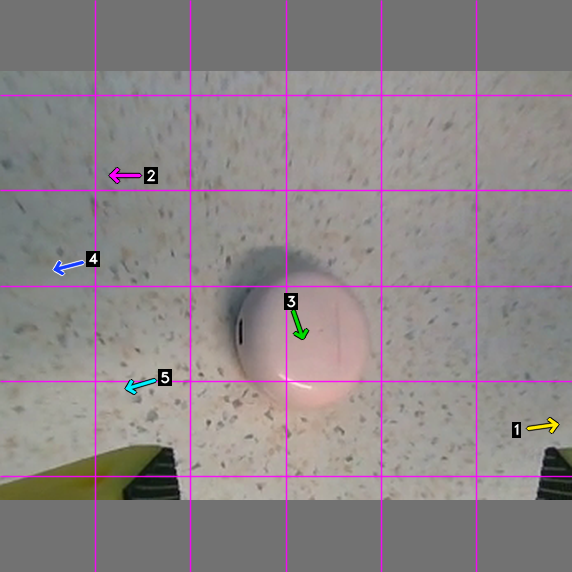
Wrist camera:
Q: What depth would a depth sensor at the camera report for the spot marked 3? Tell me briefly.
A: Somewhere near 0.220 metres.
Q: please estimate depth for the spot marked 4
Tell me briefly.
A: 0.204 metres, roughly.
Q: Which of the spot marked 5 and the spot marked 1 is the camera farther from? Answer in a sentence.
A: The spot marked 1 is the more distant one.
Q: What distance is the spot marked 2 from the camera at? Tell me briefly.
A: Estimated at 0.221 metres.
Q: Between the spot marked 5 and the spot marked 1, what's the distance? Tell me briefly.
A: 0.202 metres
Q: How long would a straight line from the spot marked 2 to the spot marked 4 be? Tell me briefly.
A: roughly 0.038 metres
